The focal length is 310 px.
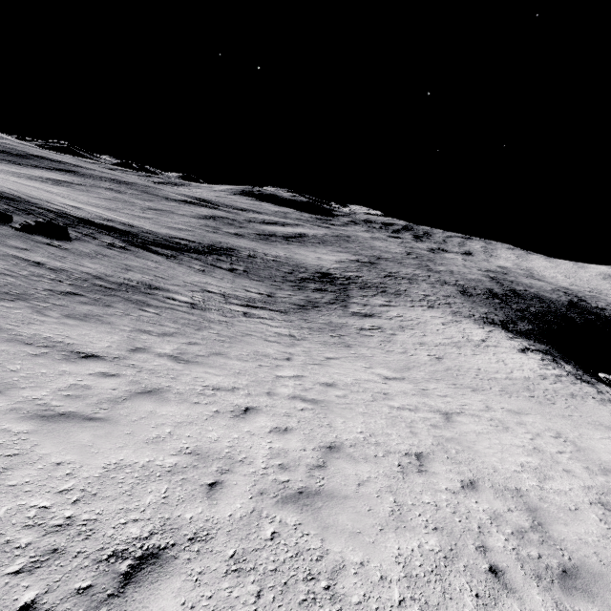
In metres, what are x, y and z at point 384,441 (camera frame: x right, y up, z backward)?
(1.92, -3.31, -7.44)

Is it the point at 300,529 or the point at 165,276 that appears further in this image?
the point at 165,276

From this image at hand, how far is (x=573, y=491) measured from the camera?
715 cm

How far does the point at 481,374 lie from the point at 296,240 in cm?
5259

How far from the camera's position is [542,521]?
5777mm

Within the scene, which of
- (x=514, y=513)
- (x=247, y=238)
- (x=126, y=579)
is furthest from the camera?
(x=247, y=238)

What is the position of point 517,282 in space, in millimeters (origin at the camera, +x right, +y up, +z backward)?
(47977, 5283, -69000)

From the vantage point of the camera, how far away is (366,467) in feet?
20.0

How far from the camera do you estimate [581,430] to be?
11.5 meters

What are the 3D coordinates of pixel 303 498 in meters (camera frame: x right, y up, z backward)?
(-0.04, -2.99, -4.72)

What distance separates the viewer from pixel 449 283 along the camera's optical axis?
54.0 metres

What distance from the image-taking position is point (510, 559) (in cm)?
455

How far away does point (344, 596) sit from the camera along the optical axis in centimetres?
334

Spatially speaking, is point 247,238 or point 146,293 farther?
point 247,238

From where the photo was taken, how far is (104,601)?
2701 millimetres

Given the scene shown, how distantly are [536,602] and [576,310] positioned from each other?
68956mm

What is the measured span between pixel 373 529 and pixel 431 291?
44.0 metres

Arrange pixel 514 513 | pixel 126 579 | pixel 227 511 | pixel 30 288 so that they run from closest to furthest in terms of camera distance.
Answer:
1. pixel 126 579
2. pixel 227 511
3. pixel 514 513
4. pixel 30 288

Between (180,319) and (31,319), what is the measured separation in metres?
5.73

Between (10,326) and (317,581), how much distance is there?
29.1 ft

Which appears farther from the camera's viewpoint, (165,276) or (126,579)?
(165,276)

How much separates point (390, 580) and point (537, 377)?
776 inches

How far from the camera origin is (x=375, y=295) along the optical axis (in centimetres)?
3606
